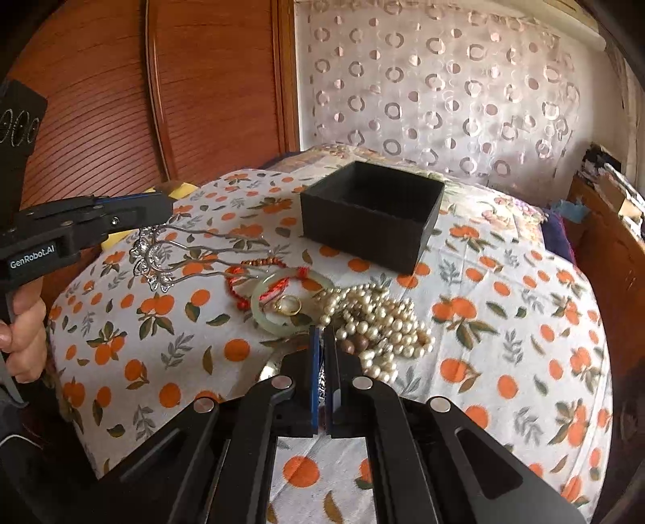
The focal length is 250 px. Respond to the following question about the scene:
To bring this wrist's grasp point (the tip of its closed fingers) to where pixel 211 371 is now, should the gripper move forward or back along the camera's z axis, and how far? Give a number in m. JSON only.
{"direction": "forward", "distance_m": 0.031}

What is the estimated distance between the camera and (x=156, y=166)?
0.71m

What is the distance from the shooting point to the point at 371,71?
145.9 cm

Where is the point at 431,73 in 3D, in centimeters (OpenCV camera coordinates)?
(81.7, -146.2, 125.8)

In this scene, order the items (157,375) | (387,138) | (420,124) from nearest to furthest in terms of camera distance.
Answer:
(157,375) → (420,124) → (387,138)

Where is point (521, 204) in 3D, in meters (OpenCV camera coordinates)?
(1.020, -0.344, 0.930)

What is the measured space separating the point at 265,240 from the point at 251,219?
0.193 feet

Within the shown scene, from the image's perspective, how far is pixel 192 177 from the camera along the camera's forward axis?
0.85 m

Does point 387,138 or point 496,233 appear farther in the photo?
point 387,138

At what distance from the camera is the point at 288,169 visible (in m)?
1.03

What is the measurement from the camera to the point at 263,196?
365 mm

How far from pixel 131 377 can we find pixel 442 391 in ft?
0.79

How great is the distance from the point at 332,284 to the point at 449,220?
199 mm

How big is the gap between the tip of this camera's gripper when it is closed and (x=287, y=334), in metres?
0.06

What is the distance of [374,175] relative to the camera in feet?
0.99

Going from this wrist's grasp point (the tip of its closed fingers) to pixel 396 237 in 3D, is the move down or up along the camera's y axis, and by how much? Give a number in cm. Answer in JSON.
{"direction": "up", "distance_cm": 6.6}

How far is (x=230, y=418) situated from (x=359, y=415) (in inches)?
1.64

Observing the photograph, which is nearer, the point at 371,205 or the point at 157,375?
the point at 157,375

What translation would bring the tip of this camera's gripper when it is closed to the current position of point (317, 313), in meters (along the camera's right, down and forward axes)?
(-0.004, -0.003, 0.070)

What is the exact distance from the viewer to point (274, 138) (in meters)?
1.19

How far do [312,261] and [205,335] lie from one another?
123 millimetres

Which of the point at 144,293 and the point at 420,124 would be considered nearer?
the point at 144,293

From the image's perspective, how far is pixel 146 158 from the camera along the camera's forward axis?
2.157 ft

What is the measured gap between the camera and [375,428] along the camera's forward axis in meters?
0.06

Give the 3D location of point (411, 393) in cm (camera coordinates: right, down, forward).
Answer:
(6.1, 8.2, 14.5)

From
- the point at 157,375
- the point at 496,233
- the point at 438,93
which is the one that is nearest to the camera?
the point at 157,375

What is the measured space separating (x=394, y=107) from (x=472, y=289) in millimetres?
1955
